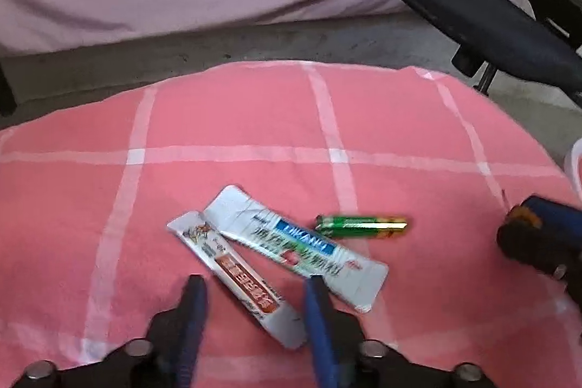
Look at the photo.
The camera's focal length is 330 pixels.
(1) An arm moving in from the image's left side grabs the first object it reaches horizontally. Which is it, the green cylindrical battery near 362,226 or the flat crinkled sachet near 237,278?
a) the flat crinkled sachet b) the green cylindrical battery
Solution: a)
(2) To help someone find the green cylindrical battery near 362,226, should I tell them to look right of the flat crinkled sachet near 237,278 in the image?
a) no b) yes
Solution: b)
